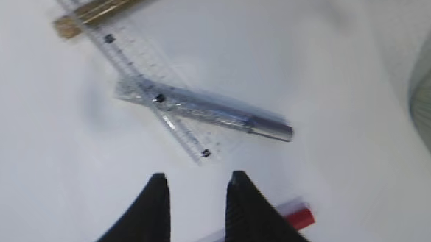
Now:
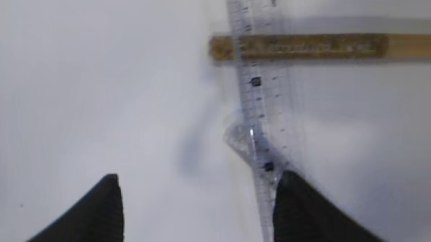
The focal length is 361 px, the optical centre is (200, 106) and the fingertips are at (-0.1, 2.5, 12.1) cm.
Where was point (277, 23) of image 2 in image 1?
out of view
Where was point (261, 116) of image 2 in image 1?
[131, 63]
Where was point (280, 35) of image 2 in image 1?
out of view
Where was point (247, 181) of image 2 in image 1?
[150, 118]
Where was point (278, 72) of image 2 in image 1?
[122, 22]
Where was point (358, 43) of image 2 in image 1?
out of view
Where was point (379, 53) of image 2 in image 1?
out of view
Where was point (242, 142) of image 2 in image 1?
[129, 92]
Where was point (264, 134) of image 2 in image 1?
[142, 76]
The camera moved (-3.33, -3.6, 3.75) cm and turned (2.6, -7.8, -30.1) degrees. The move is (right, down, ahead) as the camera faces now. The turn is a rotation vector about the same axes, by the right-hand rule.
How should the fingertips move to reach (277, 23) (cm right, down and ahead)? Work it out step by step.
Same point in image 1: out of view, so can't triangulate
Depth by eye ≈ 20.6 cm
Right of the camera = (x − centre x) × depth ÷ focal length = (277 − 200) × 20.6 ÷ 361 = 4.4 cm
Down from the camera = (y − centre y) × depth ÷ focal length = (23 − 106) × 20.6 ÷ 361 = -4.7 cm
From the fingertips = (right, down, depth) − fingertips = (4.4, -4.7, 20.6) − (-0.1, 2.5, 12.1) = (4.5, -7.2, 8.5) cm
Between the fingers? no
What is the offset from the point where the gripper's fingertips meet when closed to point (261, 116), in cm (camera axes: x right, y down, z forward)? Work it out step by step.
Same point in image 1: (131, 63)
Lens distortion: small
Without the rotation = (131, 63) rotated by (-2.6, 7.8, 30.1) degrees = (205, 63)
Shift in x = 205 − 261 = -56 px
Pixels from centre = 205 − 200 = 5 px
Depth = (focal length × move right − pixels from centre × move ahead) ÷ shift = (361 × (-3.33) − 5 × 3.75) ÷ (-56) = (-1202.13 − 18.75) ÷ (-56) = -1220.88 ÷ (-56) = 21.8 cm
Right of the camera = (x − centre x) × depth ÷ focal length = (261 − 200) × 21.8 ÷ 361 = 3.7 cm
Down from the camera = (y − centre y) × depth ÷ focal length = (116 − 106) × 21.8 ÷ 361 = 0.6 cm
From the fingertips = (right, down, depth) − fingertips = (3.7, 0.6, 21.8) − (-0.1, 2.5, 12.1) = (3.8, -1.9, 9.7) cm
Between the fingers? no
